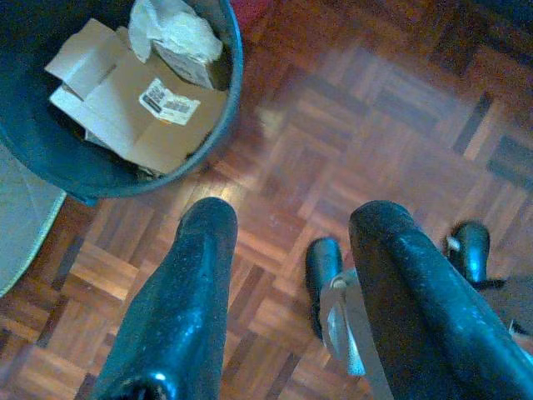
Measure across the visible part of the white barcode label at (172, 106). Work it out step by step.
Real span ~ 7.2 cm
Edges: (146, 91), (191, 117)
Span in the image = sqrt((191 - 146)**2 + (117 - 91)**2) = 52 px
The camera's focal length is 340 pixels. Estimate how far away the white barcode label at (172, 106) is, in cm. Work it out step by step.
Distance from the camera = focal length * real span / span in the image = 340 * 7.2 / 52 = 47.1 cm
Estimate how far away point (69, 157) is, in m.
0.431
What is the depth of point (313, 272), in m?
0.609
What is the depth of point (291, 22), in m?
0.632
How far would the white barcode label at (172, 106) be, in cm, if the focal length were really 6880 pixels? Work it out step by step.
Distance from the camera = focal length * real span / span in the image = 6880 * 7.2 / 52 = 952.6 cm
